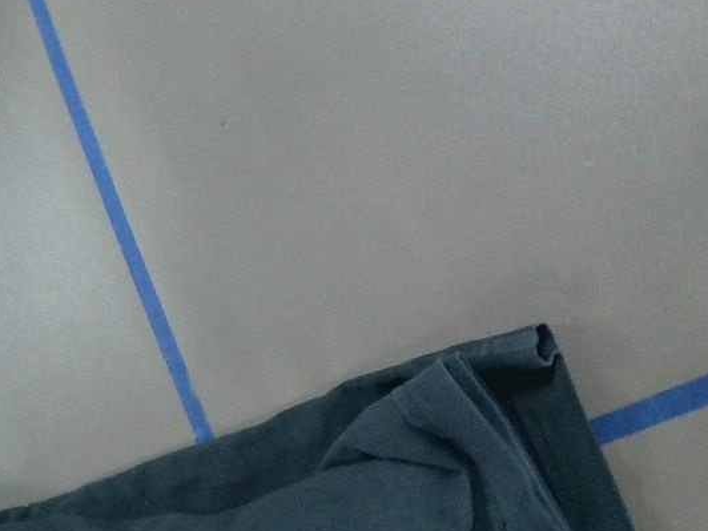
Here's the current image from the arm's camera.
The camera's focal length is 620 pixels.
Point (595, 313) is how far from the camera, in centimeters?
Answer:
I'd say 22.1 centimeters.
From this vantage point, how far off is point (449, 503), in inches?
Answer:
It's 8.3 inches away.
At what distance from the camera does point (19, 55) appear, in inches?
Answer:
I'd estimate 13.5 inches.
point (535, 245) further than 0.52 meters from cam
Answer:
No
